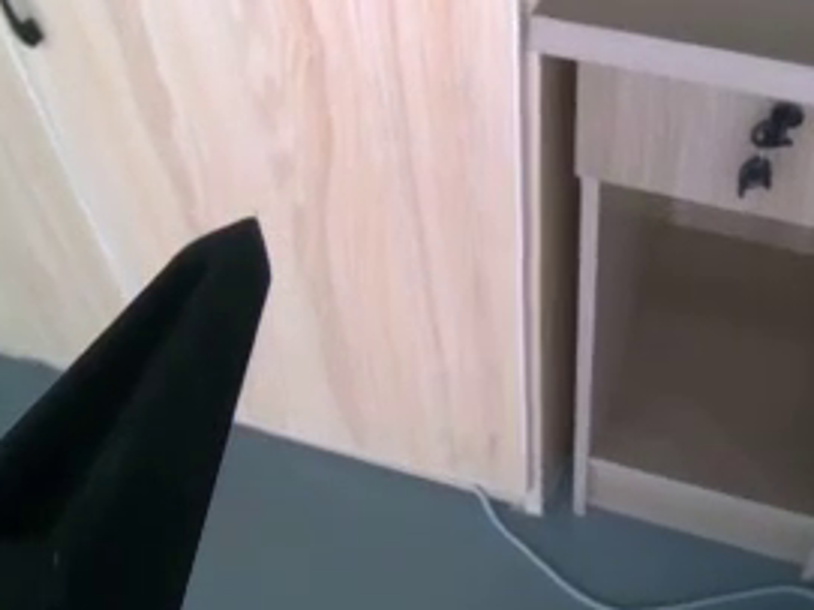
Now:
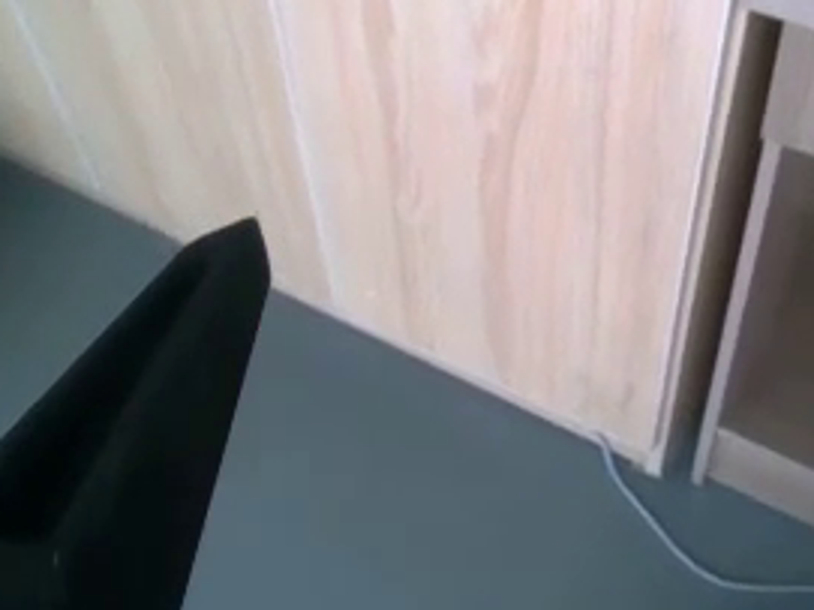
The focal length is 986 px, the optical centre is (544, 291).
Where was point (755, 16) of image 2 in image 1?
[547, 59]
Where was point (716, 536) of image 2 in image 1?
[606, 566]
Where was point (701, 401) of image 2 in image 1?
[568, 437]
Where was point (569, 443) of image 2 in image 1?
[443, 496]
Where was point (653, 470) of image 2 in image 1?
[533, 509]
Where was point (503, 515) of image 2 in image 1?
[385, 586]
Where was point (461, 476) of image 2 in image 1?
[335, 552]
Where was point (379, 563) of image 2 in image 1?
out of view
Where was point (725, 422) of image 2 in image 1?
[596, 452]
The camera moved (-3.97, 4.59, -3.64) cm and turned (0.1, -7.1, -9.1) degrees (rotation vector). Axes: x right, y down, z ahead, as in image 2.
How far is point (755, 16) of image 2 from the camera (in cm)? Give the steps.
In image 1: (547, 59)
Lens distortion: small
With the camera's turn undone = (547, 59) rotated by (-0.1, 7.1, 9.1) degrees = (706, 72)
Shift in y = 72 − 16 = 56 px
Pixels from centre = 72 − 291 = -219 px
Depth = (focal length × move down − pixels from centre × move ahead) ÷ shift = (986 × 4.59 − (-219) × (-3.64)) ÷ 56 = (4525.74 − 797.16) ÷ 56 = 3728.58 ÷ 56 = 66.6 cm
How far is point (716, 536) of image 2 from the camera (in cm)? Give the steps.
In image 1: (606, 566)
Lens distortion: small
With the camera's turn undone = (606, 566) rotated by (-0.1, 7.1, 9.1) degrees = (684, 588)
Shift in y = 588 − 536 = 52 px
Pixels from centre = 588 − 291 = 297 px
Depth = (focal length × move down − pixels from centre × move ahead) ÷ shift = (986 × 4.59 − 297 × (-3.64)) ÷ 52 = (4525.74 − (-1081.08)) ÷ 52 = 5606.82 ÷ 52 = 107.8 cm
